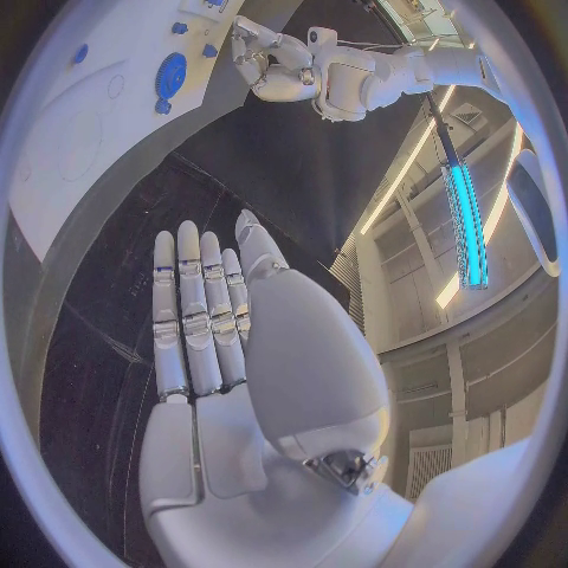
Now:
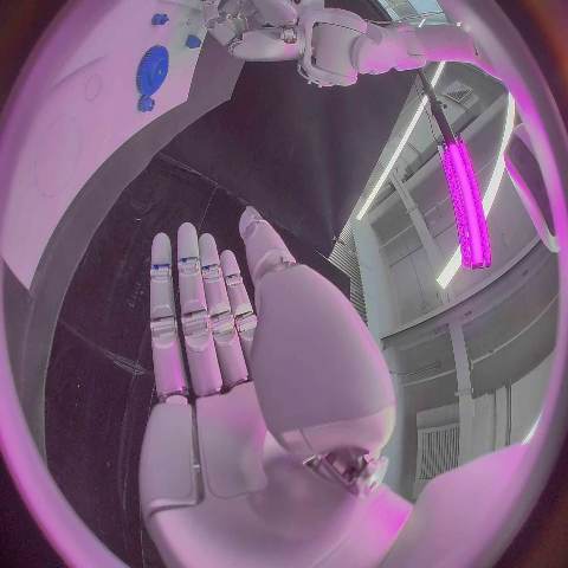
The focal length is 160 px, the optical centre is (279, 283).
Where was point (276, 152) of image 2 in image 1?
[283, 161]
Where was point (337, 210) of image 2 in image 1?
[340, 222]
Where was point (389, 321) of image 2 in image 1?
[388, 337]
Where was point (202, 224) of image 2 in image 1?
[209, 222]
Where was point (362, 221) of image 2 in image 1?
[366, 236]
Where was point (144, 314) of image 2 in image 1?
[146, 304]
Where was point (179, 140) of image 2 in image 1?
[190, 140]
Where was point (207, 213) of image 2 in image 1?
[214, 212]
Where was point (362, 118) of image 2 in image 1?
[369, 135]
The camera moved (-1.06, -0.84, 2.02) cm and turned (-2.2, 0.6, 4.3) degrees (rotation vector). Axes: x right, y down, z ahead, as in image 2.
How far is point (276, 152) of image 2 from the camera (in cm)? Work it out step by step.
In image 1: (283, 161)
Lens distortion: too large to triangulate
Estimated depth ≈ 83.3 cm
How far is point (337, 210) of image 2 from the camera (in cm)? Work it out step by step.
In image 1: (340, 222)
Lens distortion: too large to triangulate
Estimated depth ≈ 115.2 cm
